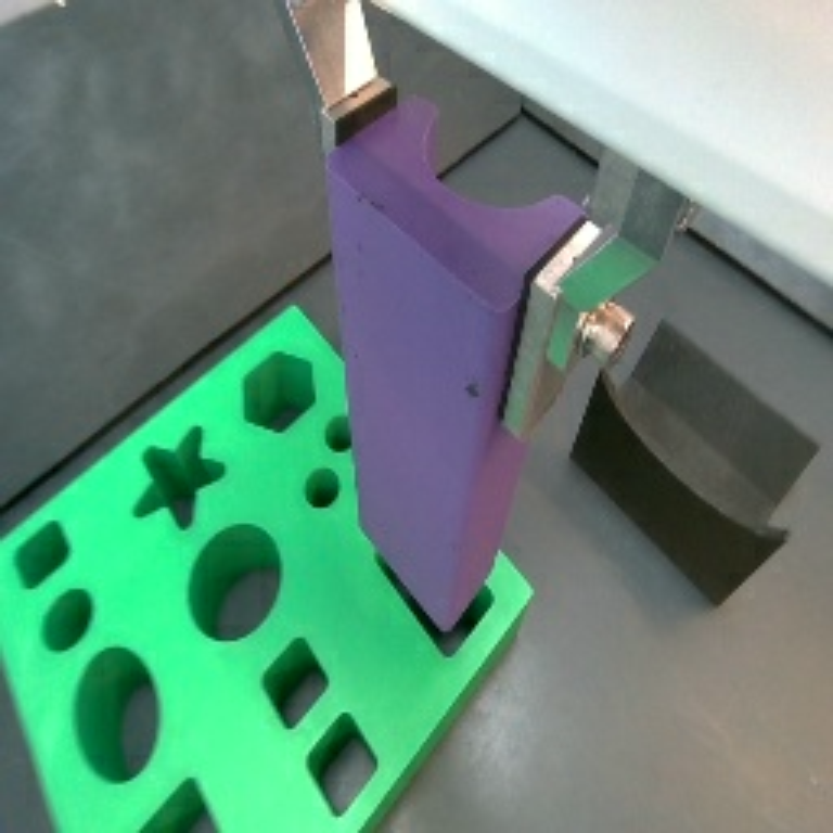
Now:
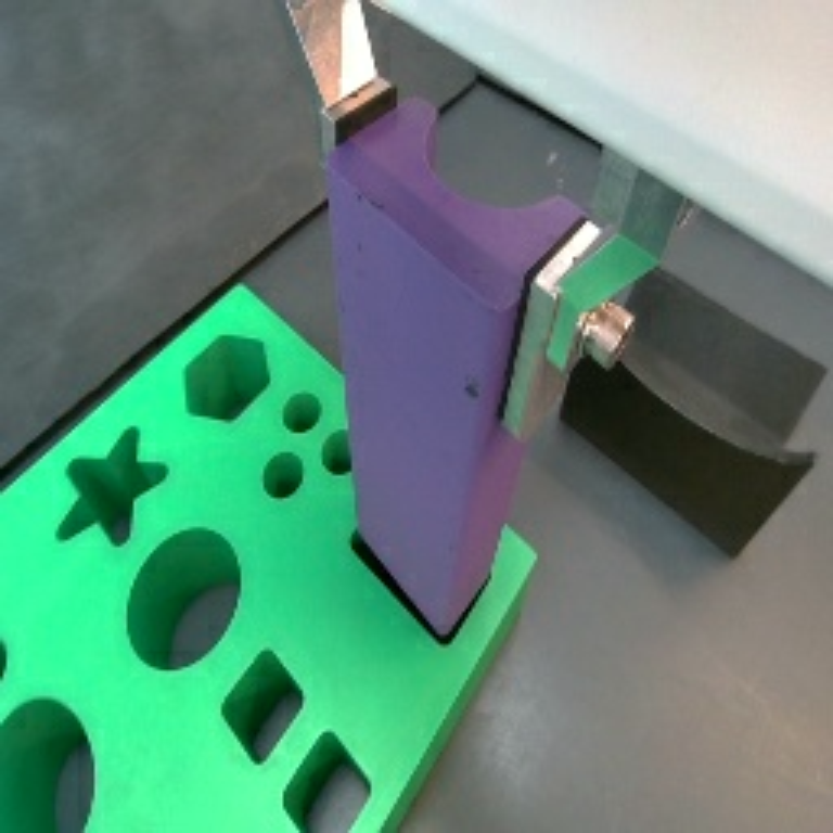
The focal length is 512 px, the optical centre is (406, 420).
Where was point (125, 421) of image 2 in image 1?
[191, 419]
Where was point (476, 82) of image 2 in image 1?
[520, 115]
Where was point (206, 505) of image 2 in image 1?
[256, 505]
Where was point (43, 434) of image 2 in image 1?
[117, 415]
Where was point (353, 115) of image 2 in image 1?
moved
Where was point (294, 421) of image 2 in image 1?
[333, 440]
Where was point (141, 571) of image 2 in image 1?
[200, 554]
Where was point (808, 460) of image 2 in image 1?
[781, 536]
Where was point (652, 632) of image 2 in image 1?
[634, 665]
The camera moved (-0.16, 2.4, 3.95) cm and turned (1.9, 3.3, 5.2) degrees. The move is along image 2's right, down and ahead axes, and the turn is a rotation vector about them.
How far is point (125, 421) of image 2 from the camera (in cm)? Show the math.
In image 1: (191, 419)
Lens distortion: small
Without the rotation = (191, 419) rotated by (-1.9, -3.3, -5.2) degrees = (157, 458)
Parallax in y = 458 - 421 = 37 px
Pixels from centre = 458 - 420 = 38 px
Depth = (focal length * move down - pixels from centre * move ahead) / parallax = (512 * 2.4 - 38 * 3.95) / 37 = (1228.8 - 150.1) / 37 = 1078.7 / 37 = 29.2 cm
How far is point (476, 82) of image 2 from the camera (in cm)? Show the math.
In image 1: (520, 115)
Lens distortion: small, but non-square pixels can throw off triangulation
Depth by eye ~ 54.2 cm
